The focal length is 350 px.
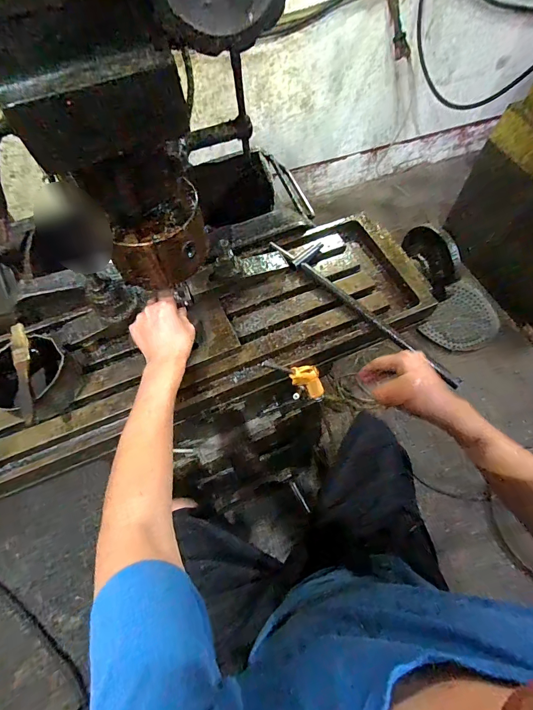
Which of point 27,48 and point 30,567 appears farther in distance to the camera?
point 30,567

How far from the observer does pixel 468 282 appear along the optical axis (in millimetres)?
1668

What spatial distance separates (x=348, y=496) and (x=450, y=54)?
203.3 centimetres

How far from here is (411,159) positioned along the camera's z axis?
2.098 m

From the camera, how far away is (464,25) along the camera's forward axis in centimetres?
154.9

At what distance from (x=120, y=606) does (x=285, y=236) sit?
599 millimetres

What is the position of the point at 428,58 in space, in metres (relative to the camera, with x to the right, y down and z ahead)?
(0.734, -1.339, 1.635)

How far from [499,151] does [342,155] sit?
74.3 cm

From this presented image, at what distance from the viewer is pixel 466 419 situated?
0.404 m

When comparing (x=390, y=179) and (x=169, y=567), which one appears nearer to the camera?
(x=169, y=567)

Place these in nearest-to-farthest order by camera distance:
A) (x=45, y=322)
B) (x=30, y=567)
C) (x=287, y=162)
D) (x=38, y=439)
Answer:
(x=38, y=439), (x=45, y=322), (x=30, y=567), (x=287, y=162)

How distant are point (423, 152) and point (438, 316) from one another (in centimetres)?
107.3

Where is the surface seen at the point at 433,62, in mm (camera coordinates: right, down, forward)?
(766, -1340, 1658)

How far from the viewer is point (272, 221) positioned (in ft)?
2.141

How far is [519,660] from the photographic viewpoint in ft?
0.670

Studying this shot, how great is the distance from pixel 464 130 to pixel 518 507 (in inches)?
91.40

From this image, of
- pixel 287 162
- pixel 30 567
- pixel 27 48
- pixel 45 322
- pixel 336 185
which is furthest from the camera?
pixel 336 185

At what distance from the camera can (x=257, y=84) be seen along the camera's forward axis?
1.449 m

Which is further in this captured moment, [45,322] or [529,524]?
[45,322]

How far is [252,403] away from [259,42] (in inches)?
55.18

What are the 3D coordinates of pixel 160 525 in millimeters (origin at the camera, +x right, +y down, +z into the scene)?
(-100, 161, 330)

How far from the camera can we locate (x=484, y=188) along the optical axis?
5.266 feet

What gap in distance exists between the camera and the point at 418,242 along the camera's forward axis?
699 millimetres
